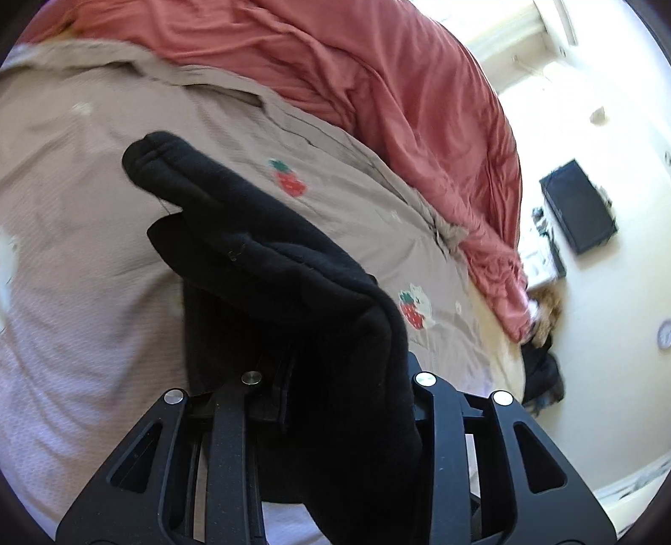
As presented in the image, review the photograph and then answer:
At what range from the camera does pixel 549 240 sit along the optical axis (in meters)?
1.644

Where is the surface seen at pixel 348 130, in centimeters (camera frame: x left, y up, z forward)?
(-3.0, 32.6, 53.7)

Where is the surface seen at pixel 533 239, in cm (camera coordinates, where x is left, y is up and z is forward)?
(-167.7, 27.5, 172.8)

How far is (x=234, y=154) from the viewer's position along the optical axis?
0.286 meters

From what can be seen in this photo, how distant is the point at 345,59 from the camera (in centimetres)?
39.2

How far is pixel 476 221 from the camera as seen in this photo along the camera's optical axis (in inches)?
30.98

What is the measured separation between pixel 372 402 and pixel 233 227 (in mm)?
69

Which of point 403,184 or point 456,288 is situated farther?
point 456,288

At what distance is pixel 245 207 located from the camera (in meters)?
0.081

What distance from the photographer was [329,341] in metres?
0.081

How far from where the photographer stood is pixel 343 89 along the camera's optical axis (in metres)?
0.442

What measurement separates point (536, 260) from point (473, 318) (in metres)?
1.539

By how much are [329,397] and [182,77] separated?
44.2 centimetres

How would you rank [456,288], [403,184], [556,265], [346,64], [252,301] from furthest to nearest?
[556,265]
[456,288]
[403,184]
[346,64]
[252,301]

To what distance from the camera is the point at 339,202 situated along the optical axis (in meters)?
0.414

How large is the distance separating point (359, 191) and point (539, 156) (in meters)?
2.461

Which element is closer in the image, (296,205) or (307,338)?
(307,338)

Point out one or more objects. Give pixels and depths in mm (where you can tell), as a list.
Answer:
- crumpled coral duvet (379, 82): 432 mm
- beige sheet (82, 209)
- black garment (260, 260): 78 mm
- black box (578, 205)
